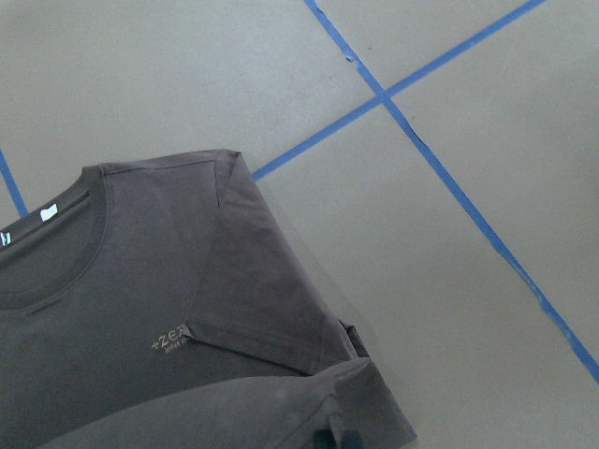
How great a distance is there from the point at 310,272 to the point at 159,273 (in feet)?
0.498

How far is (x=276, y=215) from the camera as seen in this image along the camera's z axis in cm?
43.8

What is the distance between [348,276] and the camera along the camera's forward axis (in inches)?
16.26

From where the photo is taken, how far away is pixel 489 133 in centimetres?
43.3

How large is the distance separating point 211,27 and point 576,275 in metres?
0.463

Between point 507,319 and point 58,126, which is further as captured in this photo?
point 58,126

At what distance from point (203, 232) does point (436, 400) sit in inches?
10.58

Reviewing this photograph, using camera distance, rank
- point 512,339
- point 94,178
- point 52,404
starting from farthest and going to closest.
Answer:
point 94,178 → point 52,404 → point 512,339

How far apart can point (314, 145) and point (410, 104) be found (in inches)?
4.30

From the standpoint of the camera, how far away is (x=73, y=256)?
1.474 ft

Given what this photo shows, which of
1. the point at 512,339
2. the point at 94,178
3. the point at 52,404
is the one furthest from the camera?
the point at 94,178

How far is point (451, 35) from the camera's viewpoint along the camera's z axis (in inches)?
18.39

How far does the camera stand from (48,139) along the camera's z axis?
19.42 inches

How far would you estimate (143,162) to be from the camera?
1.544ft

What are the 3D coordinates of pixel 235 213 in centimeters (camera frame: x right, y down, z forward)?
(-6.6, -0.9, 43.9)

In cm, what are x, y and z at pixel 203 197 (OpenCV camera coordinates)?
(-10.1, -2.6, 44.9)

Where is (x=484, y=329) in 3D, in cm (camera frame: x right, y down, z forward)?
(16.4, 9.5, 38.6)

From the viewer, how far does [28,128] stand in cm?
50.1

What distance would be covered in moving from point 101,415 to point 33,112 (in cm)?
35.0

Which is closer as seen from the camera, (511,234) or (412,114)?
(511,234)

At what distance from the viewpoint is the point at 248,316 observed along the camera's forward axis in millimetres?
413

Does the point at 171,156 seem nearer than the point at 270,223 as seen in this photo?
No

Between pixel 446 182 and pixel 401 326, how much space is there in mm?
147
